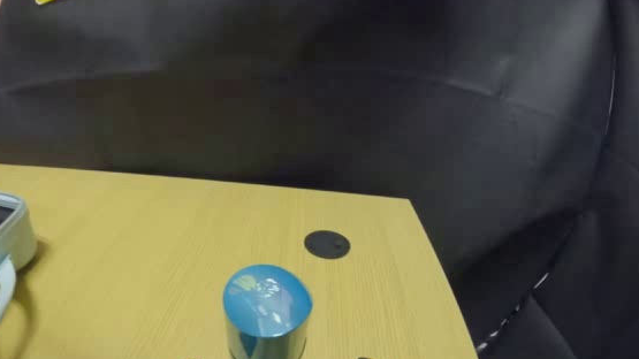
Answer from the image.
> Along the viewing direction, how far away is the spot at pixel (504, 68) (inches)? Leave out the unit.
19.1
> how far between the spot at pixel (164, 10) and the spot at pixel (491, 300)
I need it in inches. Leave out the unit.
34.2
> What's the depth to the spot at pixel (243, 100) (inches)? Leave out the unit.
20.1
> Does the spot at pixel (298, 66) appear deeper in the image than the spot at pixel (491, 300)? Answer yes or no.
no
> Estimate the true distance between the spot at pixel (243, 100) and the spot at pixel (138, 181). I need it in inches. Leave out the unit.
9.3
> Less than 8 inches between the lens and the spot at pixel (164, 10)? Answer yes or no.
no
